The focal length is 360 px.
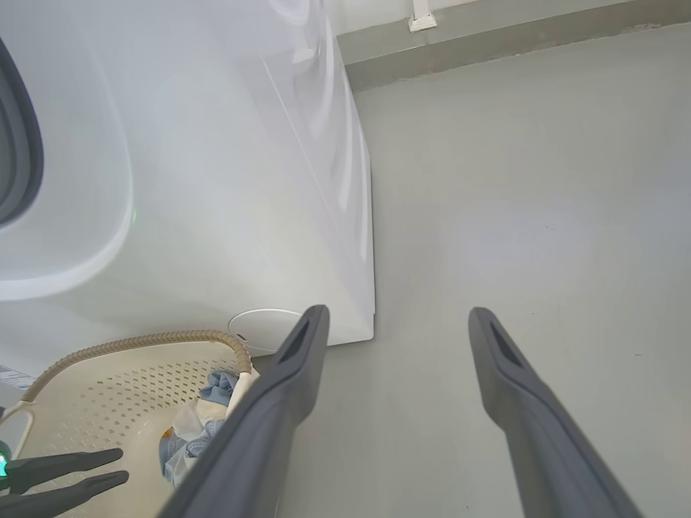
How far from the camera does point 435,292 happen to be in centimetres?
47.1

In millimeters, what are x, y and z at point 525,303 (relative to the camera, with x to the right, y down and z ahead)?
(225, 56, 417)

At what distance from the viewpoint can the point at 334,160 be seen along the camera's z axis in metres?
0.397

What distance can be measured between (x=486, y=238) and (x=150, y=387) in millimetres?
495

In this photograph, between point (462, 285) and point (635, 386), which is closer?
point (635, 386)

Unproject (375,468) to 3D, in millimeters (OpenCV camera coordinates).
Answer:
(32, 223, 370)

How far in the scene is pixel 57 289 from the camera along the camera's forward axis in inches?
14.56

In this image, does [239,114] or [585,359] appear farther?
[585,359]

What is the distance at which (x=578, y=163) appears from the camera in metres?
0.522

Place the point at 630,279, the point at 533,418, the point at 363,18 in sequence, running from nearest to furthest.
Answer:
the point at 533,418 < the point at 630,279 < the point at 363,18

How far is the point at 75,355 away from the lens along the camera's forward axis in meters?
0.427

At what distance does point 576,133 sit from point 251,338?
614 millimetres

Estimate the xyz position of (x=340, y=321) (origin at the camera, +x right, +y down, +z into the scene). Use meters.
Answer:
(-0.005, 0.074, 0.416)

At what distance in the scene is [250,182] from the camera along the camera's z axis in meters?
0.256

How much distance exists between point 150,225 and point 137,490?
1.213 ft

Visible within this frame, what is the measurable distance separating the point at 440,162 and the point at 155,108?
1.684 feet

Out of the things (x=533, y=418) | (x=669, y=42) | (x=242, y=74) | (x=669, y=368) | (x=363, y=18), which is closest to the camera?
(x=533, y=418)

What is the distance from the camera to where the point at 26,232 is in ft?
1.085

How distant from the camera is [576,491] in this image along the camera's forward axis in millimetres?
49

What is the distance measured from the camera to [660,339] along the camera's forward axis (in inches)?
13.19

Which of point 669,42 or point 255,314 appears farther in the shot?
point 669,42

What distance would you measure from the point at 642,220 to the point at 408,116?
50.1cm

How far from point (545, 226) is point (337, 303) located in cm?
32.0
